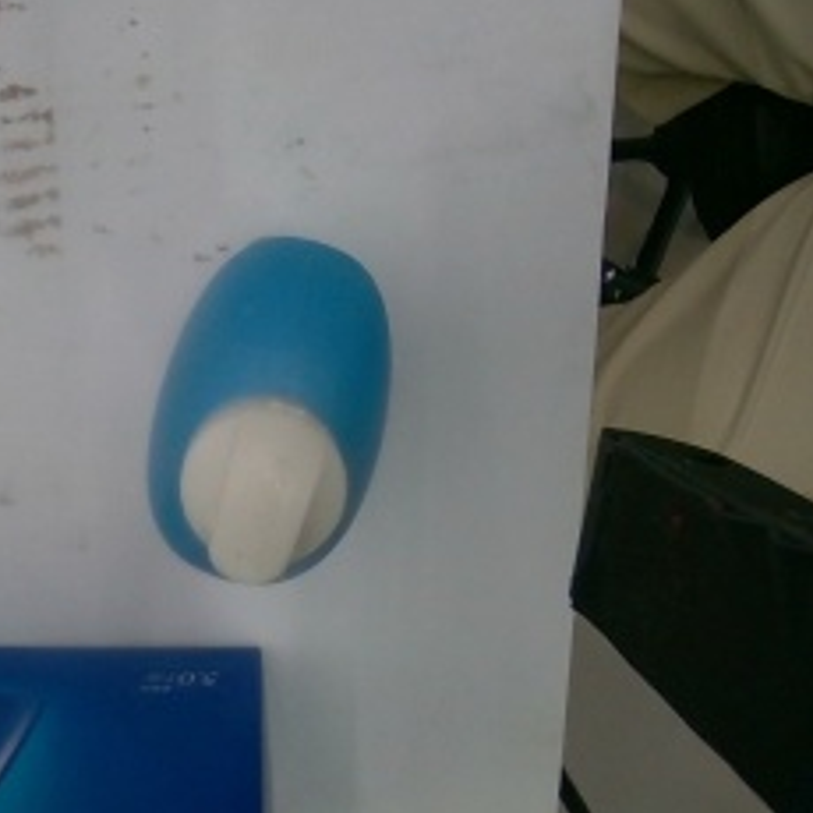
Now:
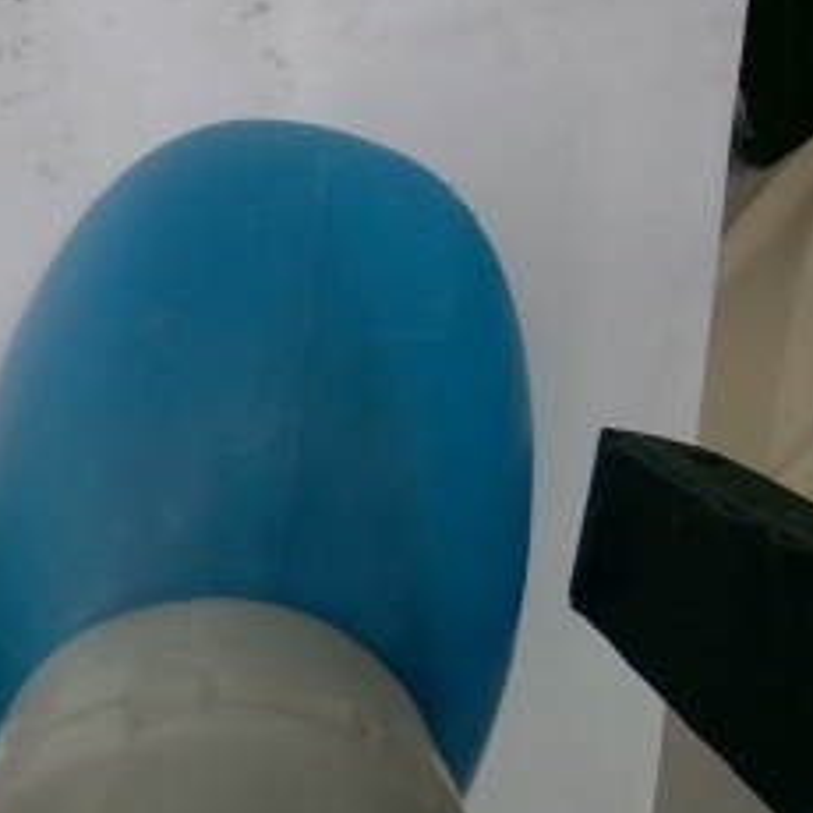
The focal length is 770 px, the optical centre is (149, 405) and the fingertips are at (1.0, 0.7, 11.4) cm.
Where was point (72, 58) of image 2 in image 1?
[178, 167]
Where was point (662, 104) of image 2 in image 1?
[557, 212]
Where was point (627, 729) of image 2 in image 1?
[542, 637]
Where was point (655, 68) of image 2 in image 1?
[551, 190]
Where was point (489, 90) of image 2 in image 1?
[444, 199]
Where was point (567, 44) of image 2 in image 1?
[494, 172]
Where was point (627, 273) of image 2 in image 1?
[536, 322]
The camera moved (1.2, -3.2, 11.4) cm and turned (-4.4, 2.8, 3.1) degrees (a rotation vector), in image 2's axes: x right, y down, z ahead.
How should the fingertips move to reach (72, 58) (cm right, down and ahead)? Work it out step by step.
In image 1: (178, 167)
Lens distortion: small
Corrected for the turn = (178, 167) rotated by (4.4, -2.8, -3.1) degrees = (126, 100)
Disparity in x = 126 - 72 = 54 px
Pixels from centre = 126 - 149 = -23 px
Depth = (focal length * move right - pixels from centre * move ahead) / disparity = (770 * 1.2 - (-23) * 11.4) / 54 = (924 - (-262.2)) / 54 = 1186.2 / 54 = 22.0 cm
Right of the camera = (x - centre x) * depth / focal length = (72 - 149) * 22.0 / 770 = -2.2 cm
Down from the camera = (y - centre y) * depth / focal length = (58 - 405) * 22.0 / 770 = -9.9 cm
Offset = (right, down, depth) - fingertips = (-2.2, -9.9, 22.0) - (1.0, 0.7, 11.4) = (-3.2, -10.6, 10.6) cm
Between the fingers? no
